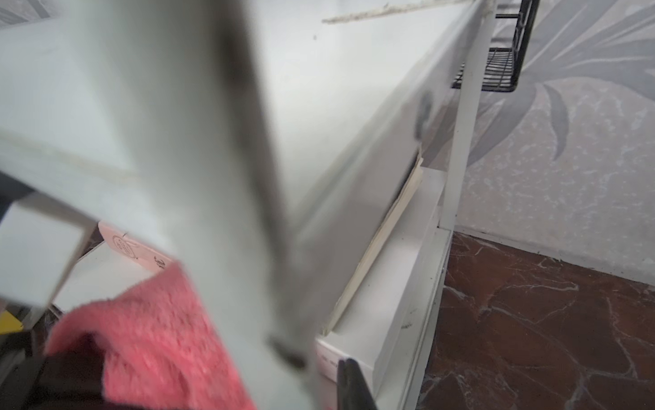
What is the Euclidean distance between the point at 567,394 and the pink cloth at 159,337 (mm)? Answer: About 392mm
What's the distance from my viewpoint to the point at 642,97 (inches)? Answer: About 13.3in
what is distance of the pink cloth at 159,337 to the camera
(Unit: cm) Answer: About 13.6cm
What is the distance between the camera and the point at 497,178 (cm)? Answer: About 46.5cm
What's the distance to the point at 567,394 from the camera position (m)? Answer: About 0.325m
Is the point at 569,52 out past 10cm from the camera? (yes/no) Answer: Yes
